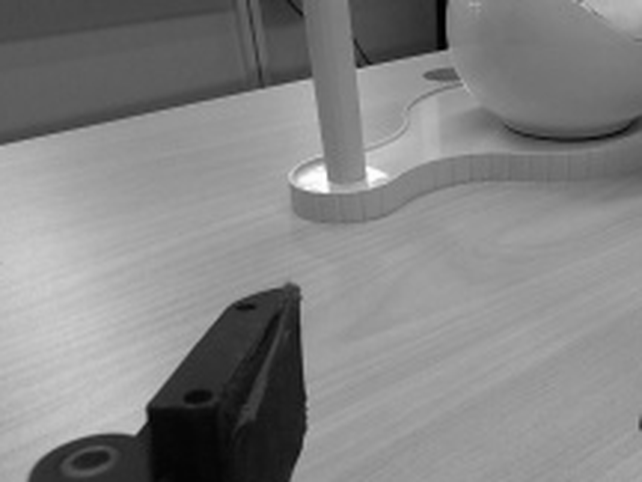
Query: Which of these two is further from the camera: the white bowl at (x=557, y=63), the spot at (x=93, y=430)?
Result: the white bowl at (x=557, y=63)
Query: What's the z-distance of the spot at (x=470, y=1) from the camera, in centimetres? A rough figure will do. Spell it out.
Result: thirty-two centimetres
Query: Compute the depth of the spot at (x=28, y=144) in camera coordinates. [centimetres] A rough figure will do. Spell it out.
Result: forty-seven centimetres
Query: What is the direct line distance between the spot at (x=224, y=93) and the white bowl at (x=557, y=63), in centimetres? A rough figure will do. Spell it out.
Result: one hundred thirty-nine centimetres
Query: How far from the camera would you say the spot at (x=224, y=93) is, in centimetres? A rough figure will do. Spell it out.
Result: one hundred sixty-two centimetres
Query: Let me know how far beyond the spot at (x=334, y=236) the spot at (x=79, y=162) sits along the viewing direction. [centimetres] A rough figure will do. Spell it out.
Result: thirteen centimetres
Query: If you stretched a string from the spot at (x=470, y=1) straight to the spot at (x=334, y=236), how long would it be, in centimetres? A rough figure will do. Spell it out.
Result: fourteen centimetres
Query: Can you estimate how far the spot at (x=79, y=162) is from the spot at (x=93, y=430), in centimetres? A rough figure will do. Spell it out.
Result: twenty-six centimetres
